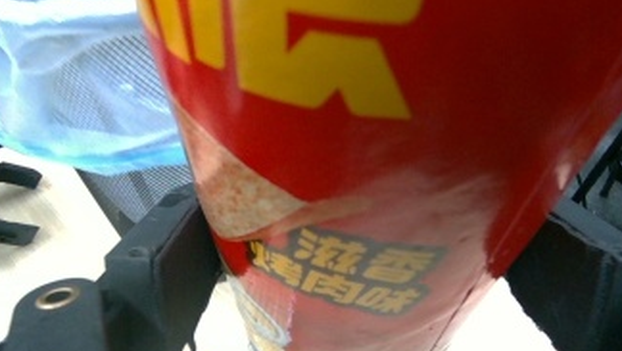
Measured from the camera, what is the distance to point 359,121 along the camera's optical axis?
41 mm

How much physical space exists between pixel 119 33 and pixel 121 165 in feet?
0.28

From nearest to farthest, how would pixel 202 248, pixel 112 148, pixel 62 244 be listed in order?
pixel 202 248
pixel 112 148
pixel 62 244

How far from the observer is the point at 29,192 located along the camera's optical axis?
479mm

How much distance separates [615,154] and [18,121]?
1.01 meters

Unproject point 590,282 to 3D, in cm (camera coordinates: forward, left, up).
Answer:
(6.7, -4.6, -1.8)

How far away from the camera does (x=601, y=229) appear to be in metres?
0.07

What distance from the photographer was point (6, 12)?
0.19m

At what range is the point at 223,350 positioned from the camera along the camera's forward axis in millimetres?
352

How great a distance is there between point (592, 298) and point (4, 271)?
1.609 ft

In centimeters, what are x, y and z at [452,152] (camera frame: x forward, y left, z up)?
(4.3, -1.5, 0.2)

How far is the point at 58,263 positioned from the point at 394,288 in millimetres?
446

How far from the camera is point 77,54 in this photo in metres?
0.20

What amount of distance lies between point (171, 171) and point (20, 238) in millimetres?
239

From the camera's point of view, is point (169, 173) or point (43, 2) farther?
point (169, 173)

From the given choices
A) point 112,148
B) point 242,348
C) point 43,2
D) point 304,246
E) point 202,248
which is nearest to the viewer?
point 304,246

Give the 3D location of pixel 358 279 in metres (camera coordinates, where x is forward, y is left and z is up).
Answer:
(0.060, -0.007, -0.015)

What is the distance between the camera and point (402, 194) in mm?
47

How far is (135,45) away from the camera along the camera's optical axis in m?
0.20

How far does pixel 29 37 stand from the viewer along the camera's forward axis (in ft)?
0.64

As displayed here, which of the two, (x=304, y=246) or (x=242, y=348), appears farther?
(x=242, y=348)

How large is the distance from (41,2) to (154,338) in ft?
0.62

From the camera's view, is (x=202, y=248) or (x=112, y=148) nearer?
(x=202, y=248)
